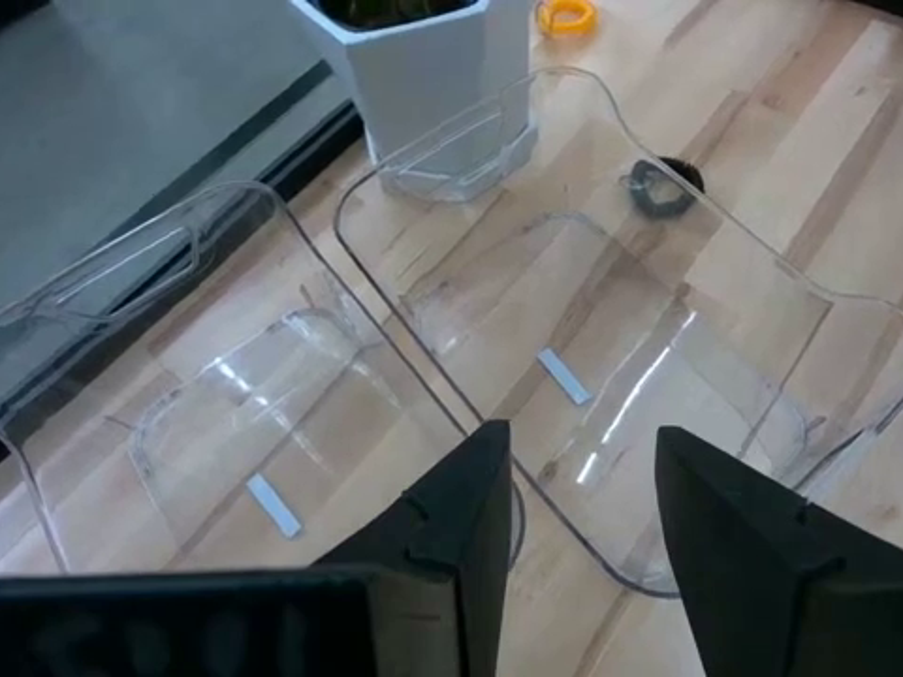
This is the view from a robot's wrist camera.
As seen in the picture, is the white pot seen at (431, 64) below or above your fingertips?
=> Above.
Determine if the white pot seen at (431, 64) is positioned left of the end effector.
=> Yes.
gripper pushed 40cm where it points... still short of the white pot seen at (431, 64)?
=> No.
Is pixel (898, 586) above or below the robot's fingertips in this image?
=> Below.
